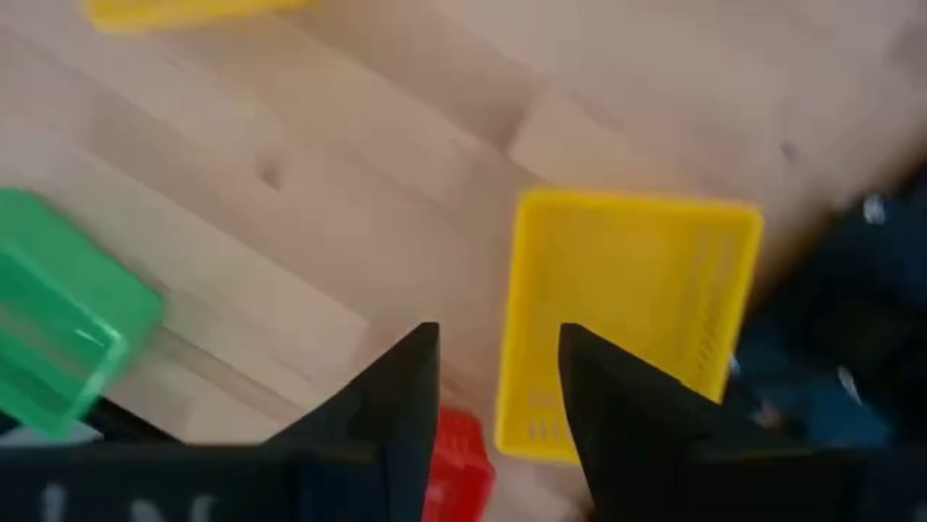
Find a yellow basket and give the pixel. column 626, row 311
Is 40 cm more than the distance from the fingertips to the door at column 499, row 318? This photo doesn't show any door.
